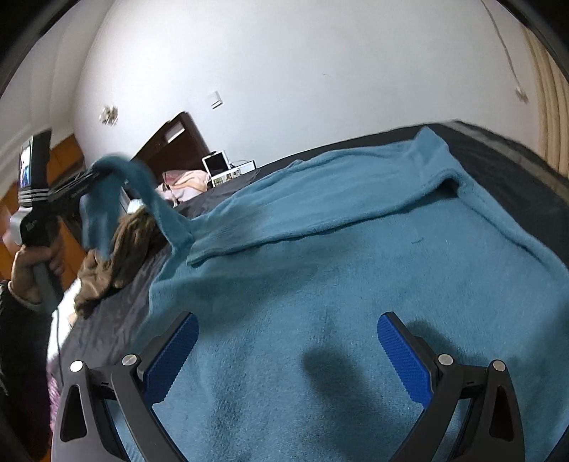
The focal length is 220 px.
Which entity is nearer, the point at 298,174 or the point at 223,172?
the point at 298,174

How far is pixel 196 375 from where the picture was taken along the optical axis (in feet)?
0.500

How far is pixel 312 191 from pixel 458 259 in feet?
0.734

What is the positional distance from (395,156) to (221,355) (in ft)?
1.187

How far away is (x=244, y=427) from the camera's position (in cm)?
10.7

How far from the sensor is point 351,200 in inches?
9.89

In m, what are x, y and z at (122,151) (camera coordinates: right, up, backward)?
(-1.742, 1.031, -1.648)

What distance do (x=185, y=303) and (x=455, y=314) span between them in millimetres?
266

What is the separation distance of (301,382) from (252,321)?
72mm

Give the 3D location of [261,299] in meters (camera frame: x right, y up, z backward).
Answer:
(-0.024, -0.046, -0.197)

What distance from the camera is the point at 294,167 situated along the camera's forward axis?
1.350 feet

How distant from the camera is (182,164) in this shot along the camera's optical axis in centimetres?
139.0

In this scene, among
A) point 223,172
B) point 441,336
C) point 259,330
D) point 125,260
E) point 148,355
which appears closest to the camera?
point 148,355

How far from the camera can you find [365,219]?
220 mm

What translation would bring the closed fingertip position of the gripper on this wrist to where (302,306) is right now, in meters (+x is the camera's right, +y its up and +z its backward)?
(0.011, -0.010, -0.042)

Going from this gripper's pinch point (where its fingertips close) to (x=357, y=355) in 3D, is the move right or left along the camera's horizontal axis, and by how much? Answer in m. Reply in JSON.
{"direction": "right", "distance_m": 0.044}

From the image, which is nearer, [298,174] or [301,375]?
[301,375]

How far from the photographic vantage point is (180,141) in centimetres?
125.1

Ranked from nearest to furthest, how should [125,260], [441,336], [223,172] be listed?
[441,336], [125,260], [223,172]

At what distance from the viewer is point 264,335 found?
163 millimetres

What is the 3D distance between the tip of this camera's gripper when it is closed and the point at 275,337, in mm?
44

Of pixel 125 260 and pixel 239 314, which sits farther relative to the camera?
pixel 125 260

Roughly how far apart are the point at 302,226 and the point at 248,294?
3.85 inches

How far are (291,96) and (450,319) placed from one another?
1.066 meters

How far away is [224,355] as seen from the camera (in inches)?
6.35

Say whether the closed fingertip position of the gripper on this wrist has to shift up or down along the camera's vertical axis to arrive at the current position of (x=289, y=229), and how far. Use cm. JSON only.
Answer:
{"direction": "up", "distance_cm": 5.9}

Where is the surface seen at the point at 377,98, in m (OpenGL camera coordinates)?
(0.379, 0.632, -0.700)
